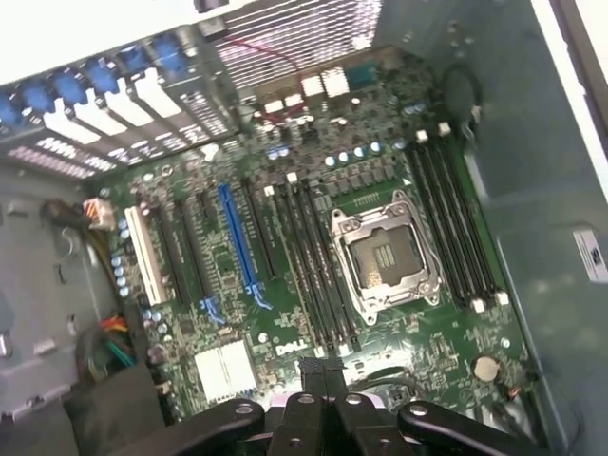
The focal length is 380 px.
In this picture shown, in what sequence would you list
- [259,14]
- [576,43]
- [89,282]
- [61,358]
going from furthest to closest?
[89,282]
[61,358]
[259,14]
[576,43]

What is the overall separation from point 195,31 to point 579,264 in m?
0.260

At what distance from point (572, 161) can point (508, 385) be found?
0.204 m

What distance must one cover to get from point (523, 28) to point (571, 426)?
28.5 centimetres

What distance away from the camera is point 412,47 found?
274 mm

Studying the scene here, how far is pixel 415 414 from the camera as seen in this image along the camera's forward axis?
0.092 meters

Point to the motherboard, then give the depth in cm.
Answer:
(286, 349), 32.0 cm

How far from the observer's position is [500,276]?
31.7cm

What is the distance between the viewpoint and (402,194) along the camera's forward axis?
0.324 meters

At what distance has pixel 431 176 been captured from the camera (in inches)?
12.69

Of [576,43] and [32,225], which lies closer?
[576,43]

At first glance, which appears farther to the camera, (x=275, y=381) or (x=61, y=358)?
(x=275, y=381)

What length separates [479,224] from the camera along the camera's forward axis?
0.321 m

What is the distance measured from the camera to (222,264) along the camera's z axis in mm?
327

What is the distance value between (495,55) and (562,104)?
0.225ft

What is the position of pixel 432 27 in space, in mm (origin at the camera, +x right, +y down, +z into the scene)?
(86, -136, 246)

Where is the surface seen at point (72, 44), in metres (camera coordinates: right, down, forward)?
(-0.116, -0.095, 0.186)

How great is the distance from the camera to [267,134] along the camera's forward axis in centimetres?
33.2
